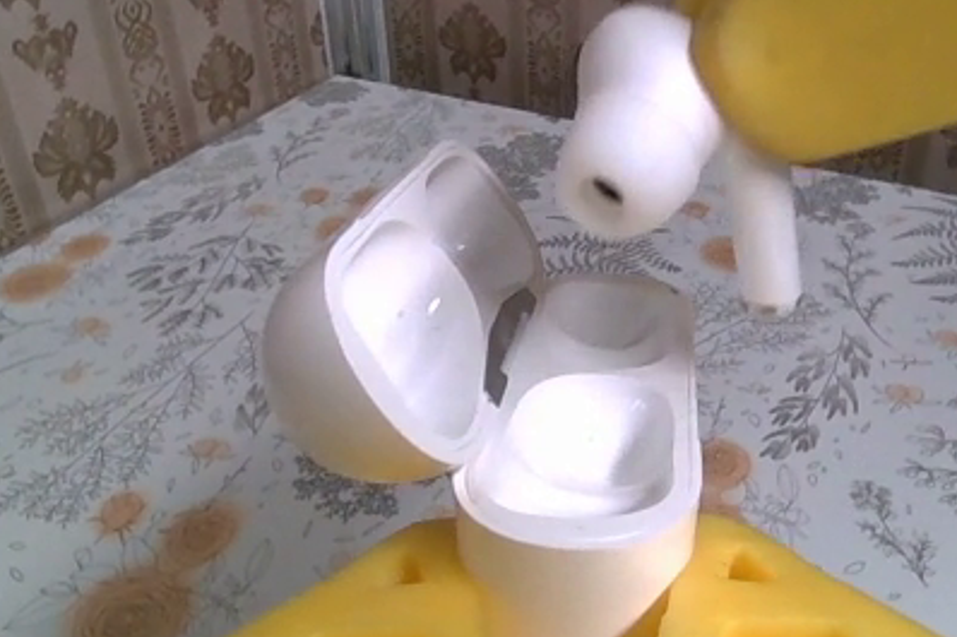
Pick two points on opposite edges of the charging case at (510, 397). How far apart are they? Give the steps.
Real size ≈ 4.3 cm
Edges: (369, 209), (662, 599)
Size in the image = √((662 - 369)² + (599 - 209)²) = 488 px
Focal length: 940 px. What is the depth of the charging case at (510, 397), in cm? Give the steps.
Distance = focal length × real size / size in the image = 940 × 4.3 / 488 = 8.3 cm
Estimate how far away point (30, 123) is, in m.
0.604
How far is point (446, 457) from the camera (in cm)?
7.4
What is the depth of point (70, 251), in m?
0.568
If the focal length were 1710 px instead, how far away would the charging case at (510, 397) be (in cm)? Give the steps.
Distance = focal length × real size / size in the image = 1710 × 4.3 / 488 = 15.1 cm
